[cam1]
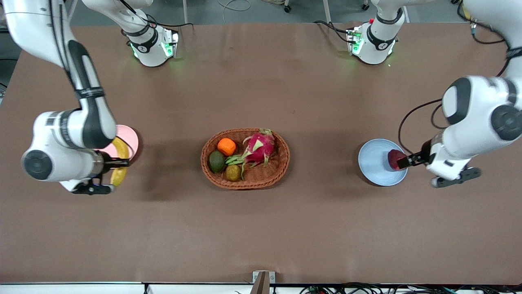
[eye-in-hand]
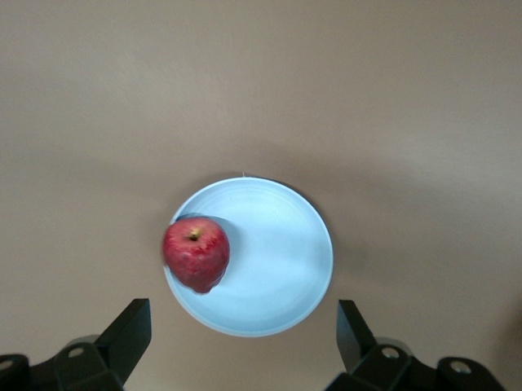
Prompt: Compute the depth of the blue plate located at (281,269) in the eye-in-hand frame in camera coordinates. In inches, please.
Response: 15 inches, roughly.

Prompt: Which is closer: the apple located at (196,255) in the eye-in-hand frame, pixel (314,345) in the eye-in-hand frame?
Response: The apple located at (196,255) in the eye-in-hand frame, by the look of it.

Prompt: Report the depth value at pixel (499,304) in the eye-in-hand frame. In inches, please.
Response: About 16 inches from the camera.

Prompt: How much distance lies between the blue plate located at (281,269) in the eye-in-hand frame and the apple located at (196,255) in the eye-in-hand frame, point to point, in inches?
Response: The distance is about 5 inches.

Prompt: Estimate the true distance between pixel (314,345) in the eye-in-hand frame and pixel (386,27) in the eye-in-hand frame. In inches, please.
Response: That's roughly 16 inches.

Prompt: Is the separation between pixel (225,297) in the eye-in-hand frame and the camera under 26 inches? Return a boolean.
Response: true

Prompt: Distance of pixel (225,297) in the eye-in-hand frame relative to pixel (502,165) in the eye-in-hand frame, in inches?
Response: Around 15 inches.

